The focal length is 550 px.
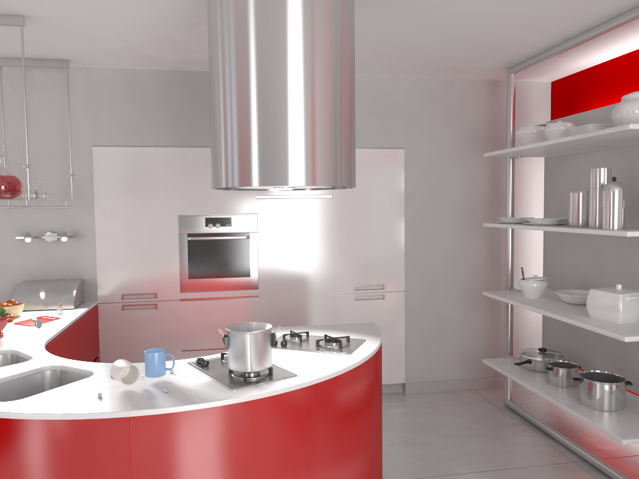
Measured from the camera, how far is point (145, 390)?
210 cm

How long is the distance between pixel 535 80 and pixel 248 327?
359cm

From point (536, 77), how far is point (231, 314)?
312cm

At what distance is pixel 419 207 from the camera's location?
14.9 ft

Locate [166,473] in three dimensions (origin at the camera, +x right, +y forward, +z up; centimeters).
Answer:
(-53, 192, -81)

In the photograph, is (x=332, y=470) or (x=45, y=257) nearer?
(x=332, y=470)

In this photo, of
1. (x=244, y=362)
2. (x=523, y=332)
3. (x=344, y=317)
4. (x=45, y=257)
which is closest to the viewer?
(x=244, y=362)

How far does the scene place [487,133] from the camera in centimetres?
461

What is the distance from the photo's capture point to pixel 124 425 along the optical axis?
1.88 metres

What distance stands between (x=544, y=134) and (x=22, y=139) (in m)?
3.67

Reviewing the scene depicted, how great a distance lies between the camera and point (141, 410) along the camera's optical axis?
1.89m

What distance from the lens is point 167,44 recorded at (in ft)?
11.5

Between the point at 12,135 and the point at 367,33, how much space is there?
103 inches

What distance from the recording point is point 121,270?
4153 mm

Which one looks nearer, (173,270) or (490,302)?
(173,270)

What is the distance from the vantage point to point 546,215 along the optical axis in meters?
4.29

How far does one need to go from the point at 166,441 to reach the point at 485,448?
2391 mm

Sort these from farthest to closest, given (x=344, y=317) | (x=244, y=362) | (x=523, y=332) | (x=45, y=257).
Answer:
(x=523, y=332)
(x=344, y=317)
(x=45, y=257)
(x=244, y=362)

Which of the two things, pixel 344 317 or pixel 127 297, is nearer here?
pixel 127 297

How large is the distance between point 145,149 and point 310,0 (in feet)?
7.73

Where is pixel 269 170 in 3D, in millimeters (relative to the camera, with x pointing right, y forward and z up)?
(-195, 2179, 272)

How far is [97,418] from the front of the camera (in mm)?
1871

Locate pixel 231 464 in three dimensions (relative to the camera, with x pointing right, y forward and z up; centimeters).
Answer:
(-32, 201, -82)
